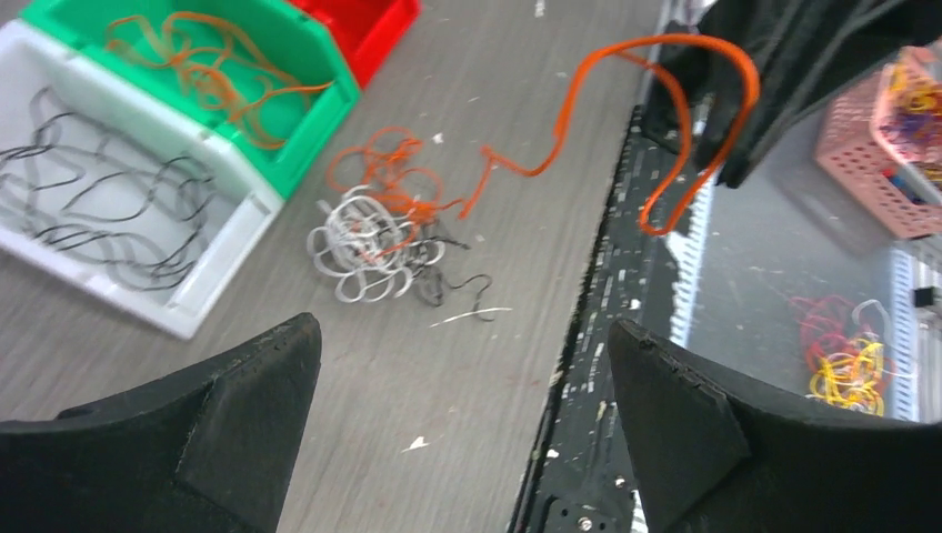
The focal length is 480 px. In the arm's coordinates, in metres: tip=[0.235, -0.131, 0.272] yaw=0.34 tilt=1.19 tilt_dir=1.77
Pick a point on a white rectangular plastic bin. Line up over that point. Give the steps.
White rectangular plastic bin: pixel (119, 197)
Spot straight below the gripper: (359, 381)
Error right in the image ≈ -0.185 m
Error up in the image ≈ 0.128 m
Image right, in the arm's axes = (cos(yaw), sin(yaw)) = (cos(0.34), sin(0.34)) = (0.943, 0.333)
Image up, in the arm's axes = (-sin(yaw), cos(yaw)) = (-0.333, 0.943)
Move = error right × image right + error up × image up = -0.185 × (0.943, 0.333) + 0.128 × (-0.333, 0.943) = (-0.217, 0.059) m
Goal = tip + move = (0.235, -0.131) + (-0.217, 0.059) = (0.018, -0.072) m
Distance to move = √((-0.217)² + 0.059²) = 0.225 m
Lined up already (within 0.02 m)? 0.225 ≥ 0.02, so no
